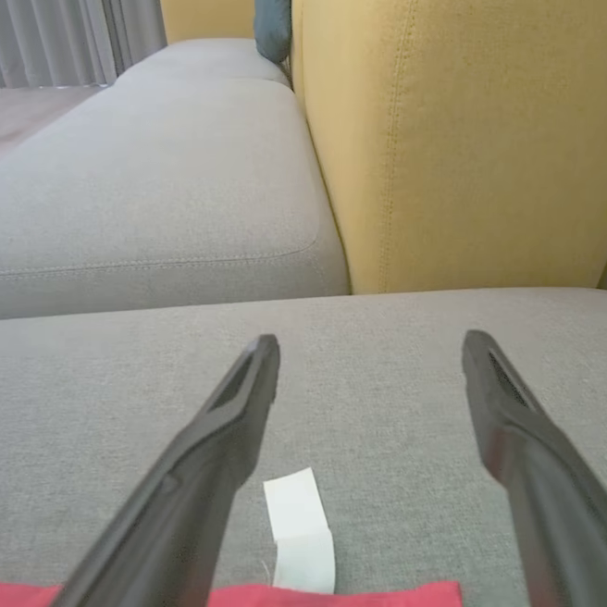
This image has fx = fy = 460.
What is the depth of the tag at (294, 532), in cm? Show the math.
Physical size: about 2.6 cm
Edges: (272, 535), (329, 529)
Size in pixels = sqrt((329 - 272)^2 + (535 - 529)^2) = 57 px
Distance = focal length * physical size / size in pixels = 460 * 2.6 / 57 = 21.0 cm
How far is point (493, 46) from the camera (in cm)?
38.4
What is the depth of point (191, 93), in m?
1.130
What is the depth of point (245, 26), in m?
2.321
